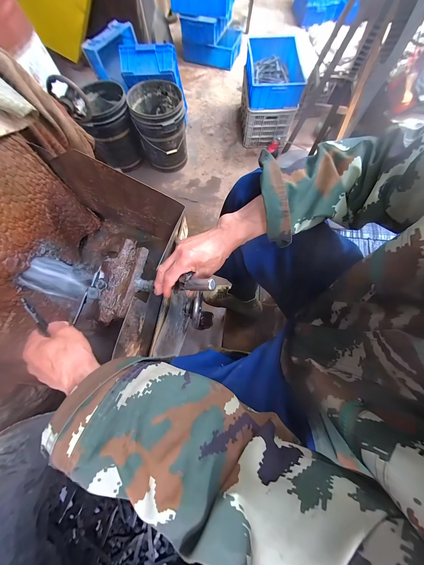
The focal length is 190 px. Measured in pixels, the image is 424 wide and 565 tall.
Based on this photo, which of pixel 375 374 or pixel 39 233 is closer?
pixel 375 374

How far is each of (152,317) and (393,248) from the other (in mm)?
414

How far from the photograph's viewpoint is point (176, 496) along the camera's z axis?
0.543 feet

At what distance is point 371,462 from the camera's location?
140 mm

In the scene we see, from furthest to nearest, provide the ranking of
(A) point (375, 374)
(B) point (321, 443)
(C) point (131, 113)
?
(C) point (131, 113) → (B) point (321, 443) → (A) point (375, 374)

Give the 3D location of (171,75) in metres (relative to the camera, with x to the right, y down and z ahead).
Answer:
(-0.276, -1.411, 1.324)

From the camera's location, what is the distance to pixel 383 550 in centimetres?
10.7

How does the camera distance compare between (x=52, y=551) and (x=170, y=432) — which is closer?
(x=170, y=432)

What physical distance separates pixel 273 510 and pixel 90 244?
27.71 inches

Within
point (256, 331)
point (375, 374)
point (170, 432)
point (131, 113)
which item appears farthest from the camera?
point (131, 113)

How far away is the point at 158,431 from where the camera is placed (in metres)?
0.19

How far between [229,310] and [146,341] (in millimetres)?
403

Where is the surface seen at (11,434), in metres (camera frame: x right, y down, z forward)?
(-0.366, 0.277, 0.354)

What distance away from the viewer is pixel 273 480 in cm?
14.8

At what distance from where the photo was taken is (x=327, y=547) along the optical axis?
0.371 feet

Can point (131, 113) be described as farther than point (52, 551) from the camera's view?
Yes

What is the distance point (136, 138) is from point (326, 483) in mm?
1908

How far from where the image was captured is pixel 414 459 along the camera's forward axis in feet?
0.43

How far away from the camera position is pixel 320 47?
68.30 inches

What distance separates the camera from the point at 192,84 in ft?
6.86

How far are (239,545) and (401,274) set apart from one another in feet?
0.94

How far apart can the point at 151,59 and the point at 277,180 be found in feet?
5.97

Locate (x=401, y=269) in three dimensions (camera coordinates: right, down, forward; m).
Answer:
(0.203, -0.014, 0.208)
